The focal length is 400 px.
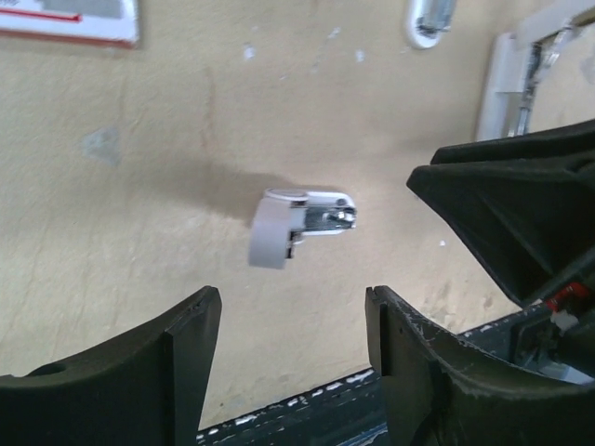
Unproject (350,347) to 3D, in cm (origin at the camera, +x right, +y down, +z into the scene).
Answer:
(4.0, 9.5, 30.2)

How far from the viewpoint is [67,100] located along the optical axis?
0.578ft

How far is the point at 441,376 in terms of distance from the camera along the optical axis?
0.225 feet

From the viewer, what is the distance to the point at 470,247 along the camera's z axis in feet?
0.602

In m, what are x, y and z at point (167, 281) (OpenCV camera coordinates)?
(-0.070, 0.031, 0.219)

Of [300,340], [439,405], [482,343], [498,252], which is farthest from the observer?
[482,343]

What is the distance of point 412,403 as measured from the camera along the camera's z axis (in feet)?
0.282

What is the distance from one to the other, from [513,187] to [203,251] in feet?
0.519

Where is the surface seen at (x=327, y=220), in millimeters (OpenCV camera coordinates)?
(19, -1, 247)

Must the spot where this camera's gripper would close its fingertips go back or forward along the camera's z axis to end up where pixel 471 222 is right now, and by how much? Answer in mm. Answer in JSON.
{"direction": "forward", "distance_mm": 34}

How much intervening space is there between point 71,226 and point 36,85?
6.1cm

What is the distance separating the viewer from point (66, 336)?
201mm

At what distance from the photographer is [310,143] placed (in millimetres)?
239

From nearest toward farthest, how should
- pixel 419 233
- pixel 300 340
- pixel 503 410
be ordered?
pixel 503 410
pixel 300 340
pixel 419 233

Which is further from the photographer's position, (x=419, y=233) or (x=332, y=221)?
(x=419, y=233)

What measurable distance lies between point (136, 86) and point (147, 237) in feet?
0.239

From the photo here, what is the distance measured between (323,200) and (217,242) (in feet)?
0.225

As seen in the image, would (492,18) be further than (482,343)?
No

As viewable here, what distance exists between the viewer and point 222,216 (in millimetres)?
224

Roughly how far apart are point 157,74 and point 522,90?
9.54 inches

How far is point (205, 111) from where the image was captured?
8.07 inches

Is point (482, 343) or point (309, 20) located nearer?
point (309, 20)

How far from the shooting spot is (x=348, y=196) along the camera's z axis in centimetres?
26.0

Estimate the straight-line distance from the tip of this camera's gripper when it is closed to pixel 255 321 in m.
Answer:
0.115

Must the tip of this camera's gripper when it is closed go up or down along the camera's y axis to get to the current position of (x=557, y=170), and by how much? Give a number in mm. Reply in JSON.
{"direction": "up", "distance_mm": 46}

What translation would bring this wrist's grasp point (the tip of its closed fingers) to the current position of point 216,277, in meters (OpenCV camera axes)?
(-0.047, 0.005, 0.084)

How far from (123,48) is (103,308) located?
0.125 m
